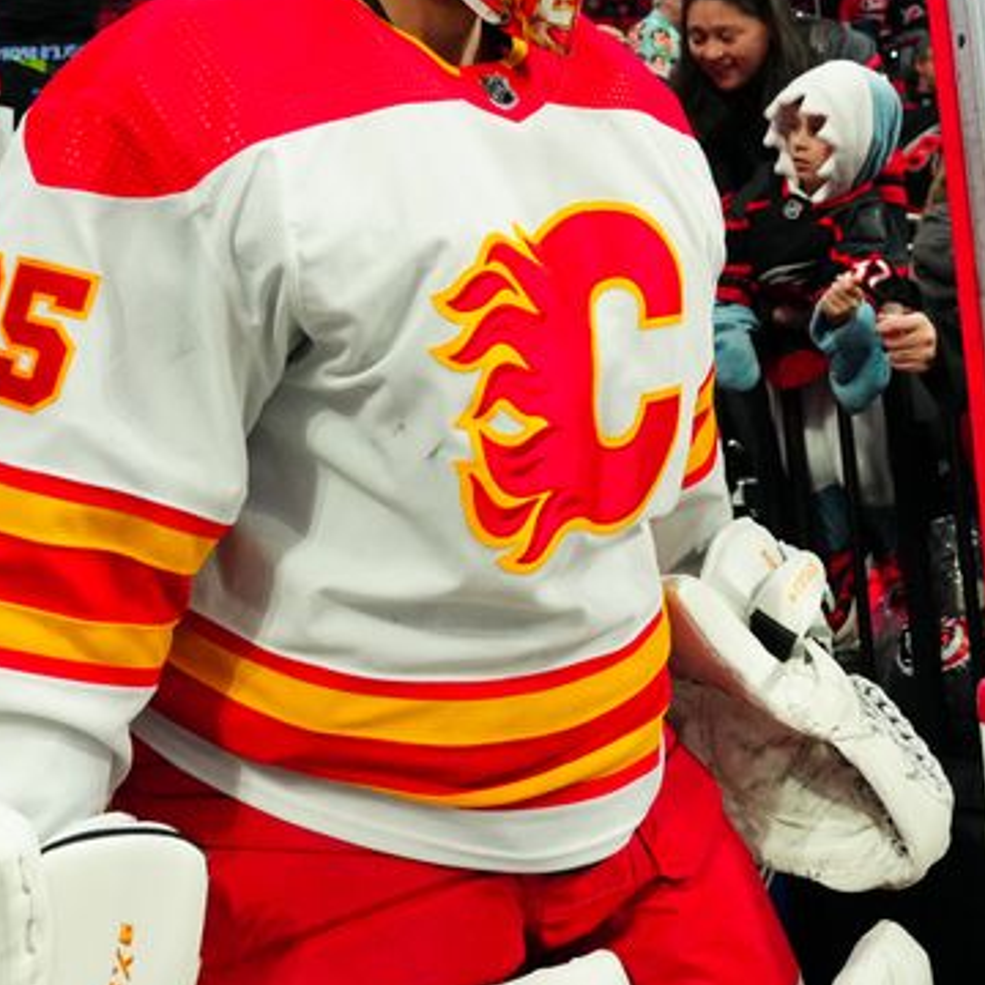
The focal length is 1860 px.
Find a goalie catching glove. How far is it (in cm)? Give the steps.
Position in the image: (797, 723)
Endpoints: (704, 559), (893, 885)
Span in the image = √((893 − 704)² + (885 − 559)²) = 377 px
Physical span ≈ 32.4 cm
Depth = focal length × physical span ÷ span in the image = 1860 × 32.4 ÷ 377 = 159.9 cm
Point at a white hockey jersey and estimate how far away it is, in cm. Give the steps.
Position in the image: (316, 430)
Endpoints: (61, 824), (586, 28)
Span in the image = √((586 − 61)² + (824 − 28)²) = 954 px
Physical span ≈ 70.0 cm
Depth = focal length × physical span ÷ span in the image = 1860 × 70.0 ÷ 954 = 136.5 cm
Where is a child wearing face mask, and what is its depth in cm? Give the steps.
Position in the image: (822, 285)
Endpoints: (827, 61), (838, 647)
Span in the image = √((838 − 827)² + (647 − 61)²) = 586 px
Physical span ≈ 81.3 cm
Depth = focal length × physical span ÷ span in the image = 1860 × 81.3 ÷ 586 = 258.1 cm
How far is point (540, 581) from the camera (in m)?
1.380
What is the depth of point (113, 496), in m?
1.298
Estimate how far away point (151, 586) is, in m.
1.318
